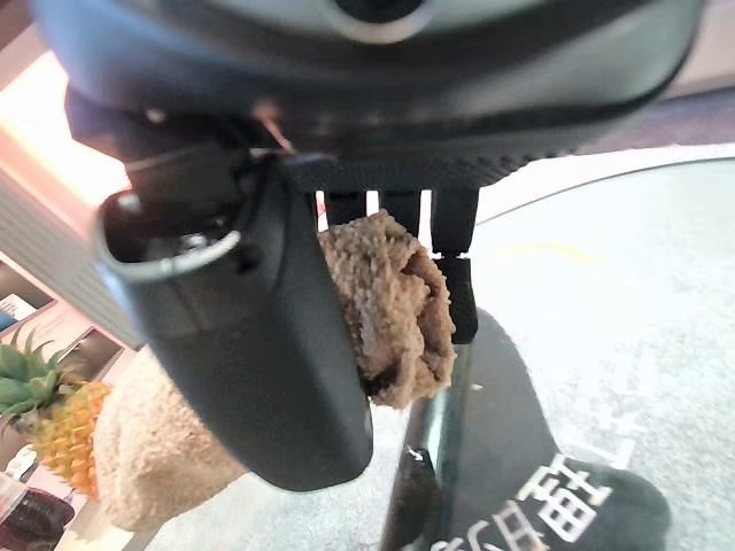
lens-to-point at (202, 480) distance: 12.5 centimeters.
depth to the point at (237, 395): 6.7 centimeters.
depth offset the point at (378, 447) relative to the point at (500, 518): 6.8 centimeters.
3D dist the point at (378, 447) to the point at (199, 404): 16.6 centimeters.
